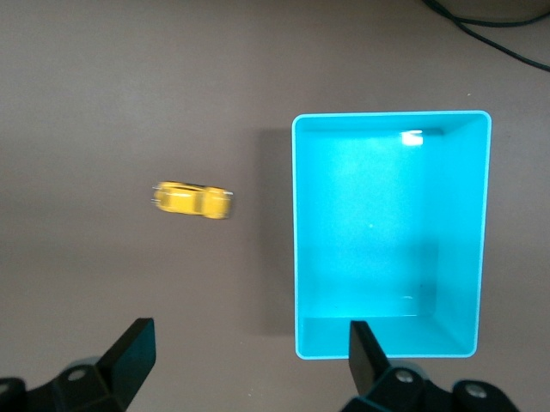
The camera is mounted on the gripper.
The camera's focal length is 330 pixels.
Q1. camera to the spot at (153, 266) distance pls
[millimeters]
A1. It's 538 millimeters away.

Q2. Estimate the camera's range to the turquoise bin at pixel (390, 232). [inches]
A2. Approximately 20.4 inches.

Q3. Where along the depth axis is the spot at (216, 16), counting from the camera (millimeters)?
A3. About 484 millimeters.

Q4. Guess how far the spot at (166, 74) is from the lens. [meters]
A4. 0.497 meters.

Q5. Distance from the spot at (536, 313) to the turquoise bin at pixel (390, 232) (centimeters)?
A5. It's about 27.6 centimeters.

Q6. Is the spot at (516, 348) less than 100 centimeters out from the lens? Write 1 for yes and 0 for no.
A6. 1

